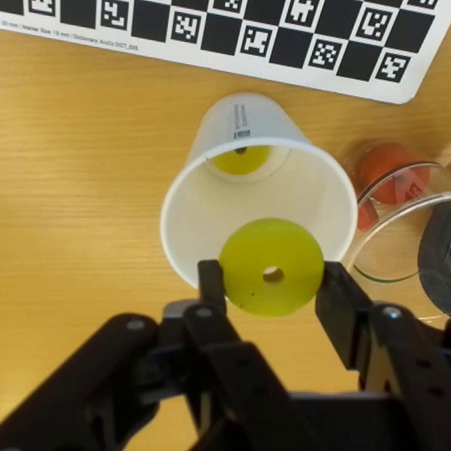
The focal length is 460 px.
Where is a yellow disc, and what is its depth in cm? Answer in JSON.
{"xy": [270, 255], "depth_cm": 15.8}
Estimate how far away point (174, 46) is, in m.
0.26
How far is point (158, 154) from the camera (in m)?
0.31
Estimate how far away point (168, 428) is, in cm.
48.9
